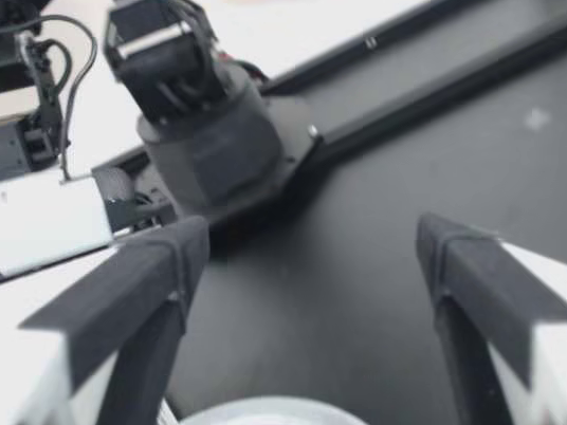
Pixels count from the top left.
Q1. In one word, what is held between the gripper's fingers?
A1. Nothing

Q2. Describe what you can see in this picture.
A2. Two dark gripper fingers reach in from the left and right over a dark flat surface, with the curved edge of a white object at the bottom. In the upper left there is black and white robotic equipment with cables. A long black rail runs along the edge of the surface.

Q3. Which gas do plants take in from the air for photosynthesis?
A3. Carbon dioxide

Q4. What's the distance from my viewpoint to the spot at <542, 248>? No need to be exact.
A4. I'd say 444 mm.

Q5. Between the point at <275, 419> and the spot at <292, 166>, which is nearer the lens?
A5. the point at <275, 419>

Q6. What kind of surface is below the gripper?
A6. A flat, dark grey surface

